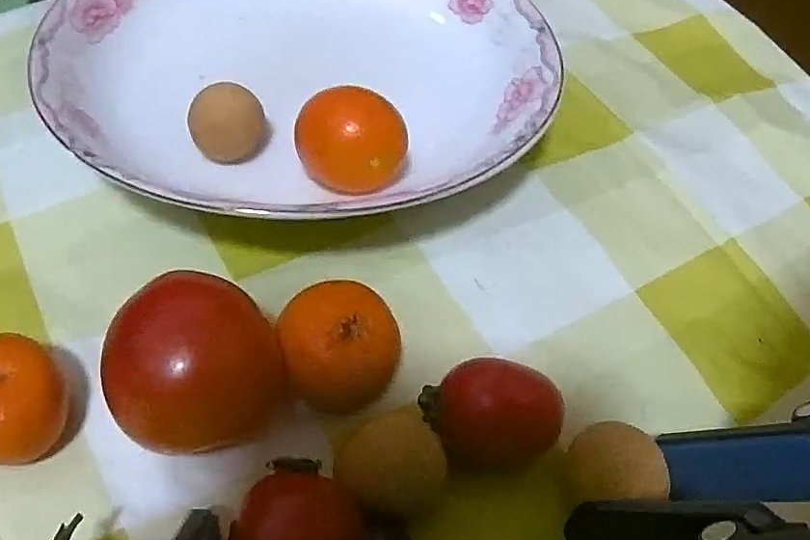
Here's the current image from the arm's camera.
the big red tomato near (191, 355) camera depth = 156 millimeters
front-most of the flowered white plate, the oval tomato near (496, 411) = the oval tomato
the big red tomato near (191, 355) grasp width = 42 millimeters
